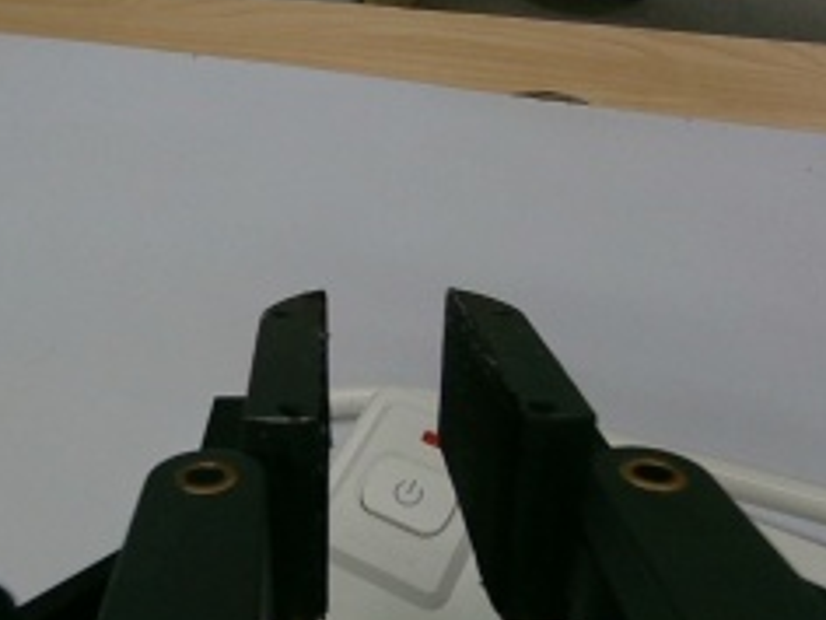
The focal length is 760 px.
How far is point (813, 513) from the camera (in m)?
0.158
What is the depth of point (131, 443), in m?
0.198
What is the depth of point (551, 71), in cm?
33.3
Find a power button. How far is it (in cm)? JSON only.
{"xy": [407, 488], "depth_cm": 15.1}
